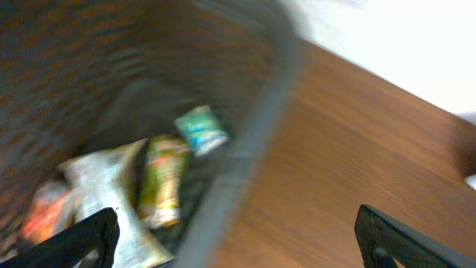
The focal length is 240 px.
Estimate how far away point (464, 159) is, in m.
0.49
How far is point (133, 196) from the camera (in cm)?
39.4
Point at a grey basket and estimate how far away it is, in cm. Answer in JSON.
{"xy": [114, 63], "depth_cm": 42.3}
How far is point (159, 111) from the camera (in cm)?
44.9
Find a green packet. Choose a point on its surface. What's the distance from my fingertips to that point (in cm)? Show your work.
Where the fingertips would meet: at (236, 220), depth ≈ 9.5 cm
Green packet: at (169, 150), depth ≈ 37.8 cm
Forward = object depth − fingertip depth = 37.8 − 9.5 = 28.3 cm
Right of the fingertips ≈ -10.8 cm
Down from the fingertips ≈ -1.0 cm
Distance = √(forward² + right² + down²) = √(28.3² + (-10.8)² + (-1.0)²) = 30.3 cm
